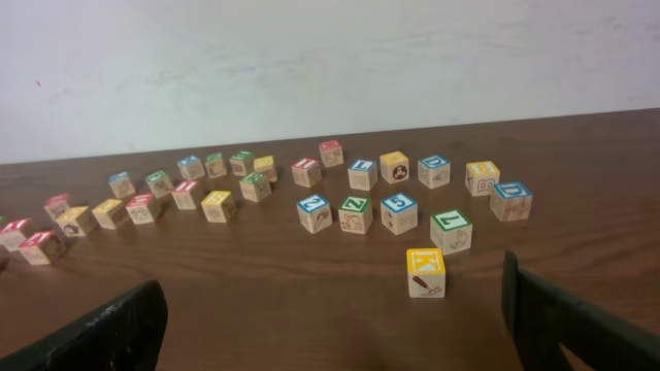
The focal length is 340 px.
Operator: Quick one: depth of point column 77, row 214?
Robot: Around 45.4 cm
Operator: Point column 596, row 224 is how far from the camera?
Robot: Around 33.6 cm
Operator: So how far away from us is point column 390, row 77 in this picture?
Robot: Around 56.6 cm
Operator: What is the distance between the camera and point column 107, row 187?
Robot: Around 59.2 cm
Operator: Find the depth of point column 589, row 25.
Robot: Around 48.9 cm
